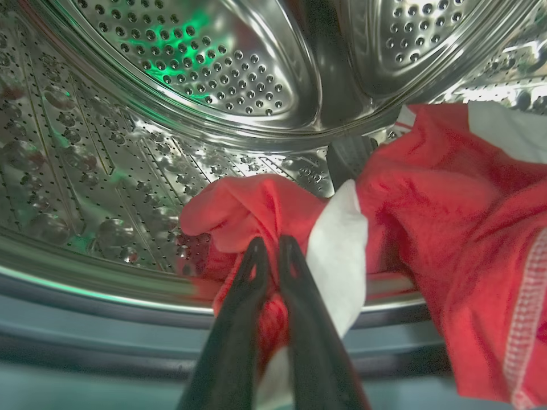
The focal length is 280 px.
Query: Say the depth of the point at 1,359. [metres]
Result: 0.103 m
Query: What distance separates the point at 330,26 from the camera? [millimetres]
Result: 288 mm
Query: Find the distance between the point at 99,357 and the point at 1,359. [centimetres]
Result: 3.6 cm
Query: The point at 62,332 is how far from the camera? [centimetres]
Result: 11.4 cm
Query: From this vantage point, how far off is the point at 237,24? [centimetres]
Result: 29.1 cm
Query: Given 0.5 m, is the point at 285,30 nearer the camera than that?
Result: yes
